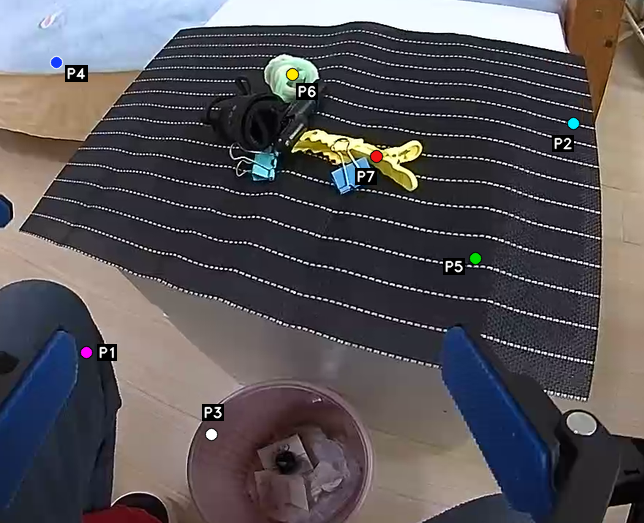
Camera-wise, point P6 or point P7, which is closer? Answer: Point P7
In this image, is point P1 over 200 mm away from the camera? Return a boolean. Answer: True
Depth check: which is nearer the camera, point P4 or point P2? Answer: Point P2
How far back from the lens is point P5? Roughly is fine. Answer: 249 mm
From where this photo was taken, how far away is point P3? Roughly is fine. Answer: 516 mm
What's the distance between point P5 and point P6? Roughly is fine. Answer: 197 mm
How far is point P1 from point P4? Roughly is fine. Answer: 664 mm
